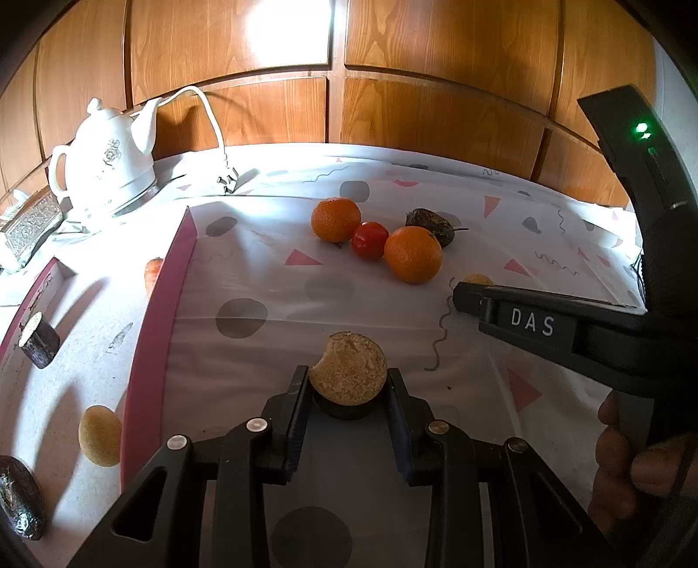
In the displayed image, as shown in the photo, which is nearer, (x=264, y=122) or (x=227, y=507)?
(x=227, y=507)

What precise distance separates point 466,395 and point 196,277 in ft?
0.602

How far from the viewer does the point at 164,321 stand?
12.1 cm

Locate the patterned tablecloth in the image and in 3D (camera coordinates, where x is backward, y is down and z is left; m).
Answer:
(271,279), at (-0.169, -0.016, 0.049)

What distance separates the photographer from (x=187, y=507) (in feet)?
0.150

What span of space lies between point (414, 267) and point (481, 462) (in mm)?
126

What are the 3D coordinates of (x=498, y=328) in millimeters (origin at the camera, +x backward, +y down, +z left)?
(-80, 8, -51)

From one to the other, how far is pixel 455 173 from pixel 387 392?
0.394 meters

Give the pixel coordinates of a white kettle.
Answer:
(104, 161)

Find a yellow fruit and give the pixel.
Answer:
(99,434)

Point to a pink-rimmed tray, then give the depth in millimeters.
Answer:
[150, 331], 103 millimeters

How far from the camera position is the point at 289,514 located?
0.251ft

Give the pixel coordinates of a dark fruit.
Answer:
(19,498)

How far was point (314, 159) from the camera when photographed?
0.350m

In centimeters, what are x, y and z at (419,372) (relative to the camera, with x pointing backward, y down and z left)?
(-13.0, 3.4, -3.7)

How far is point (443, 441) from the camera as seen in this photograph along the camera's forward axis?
7.1 cm

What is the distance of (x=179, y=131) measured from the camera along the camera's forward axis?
0.318 metres

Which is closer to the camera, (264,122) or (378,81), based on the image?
(378,81)

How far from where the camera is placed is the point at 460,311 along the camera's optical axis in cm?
16.4

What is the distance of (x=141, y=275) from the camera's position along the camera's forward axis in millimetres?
163

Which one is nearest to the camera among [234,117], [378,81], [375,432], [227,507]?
[227,507]
